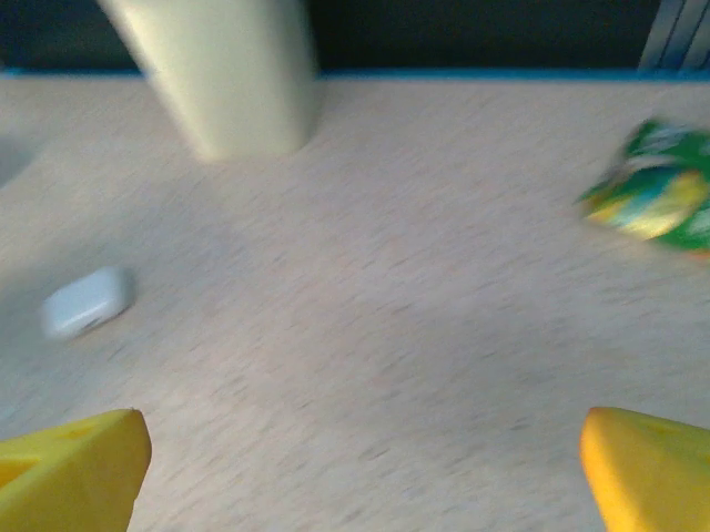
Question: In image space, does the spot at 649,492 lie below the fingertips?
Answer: Yes.

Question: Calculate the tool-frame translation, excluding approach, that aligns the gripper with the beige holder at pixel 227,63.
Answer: 105mm to the left and 68mm up to line up with the beige holder at pixel 227,63.

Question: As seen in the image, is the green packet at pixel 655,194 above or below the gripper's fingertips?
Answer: In the image, the green packet at pixel 655,194 is above the gripper's fingertips.

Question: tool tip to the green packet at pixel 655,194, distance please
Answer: Distance is 291mm.

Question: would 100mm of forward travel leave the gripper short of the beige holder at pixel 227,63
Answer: Yes.

